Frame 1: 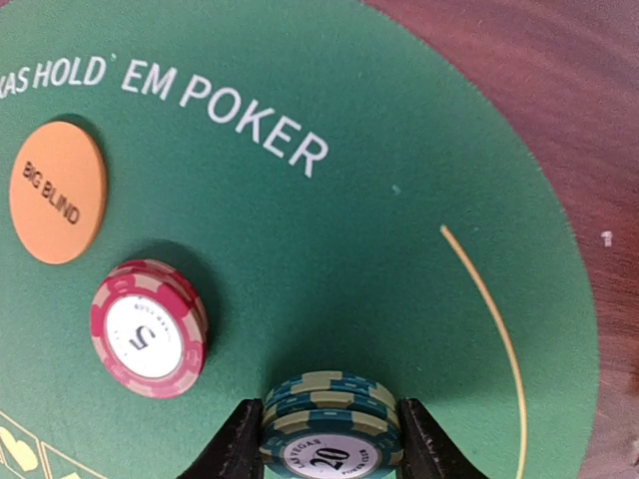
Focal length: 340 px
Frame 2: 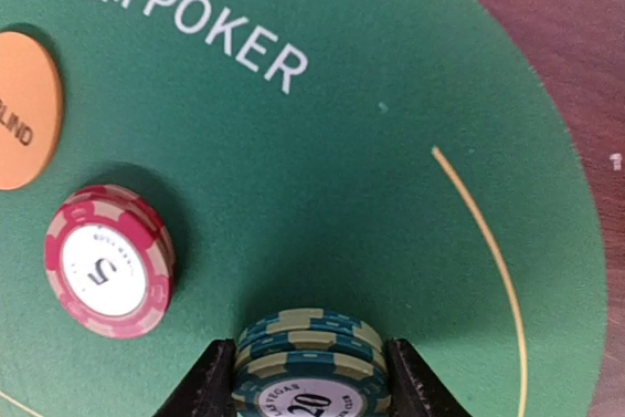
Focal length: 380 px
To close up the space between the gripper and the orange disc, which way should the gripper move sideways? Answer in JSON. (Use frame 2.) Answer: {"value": "left"}
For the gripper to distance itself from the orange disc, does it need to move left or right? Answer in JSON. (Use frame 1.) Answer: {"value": "right"}
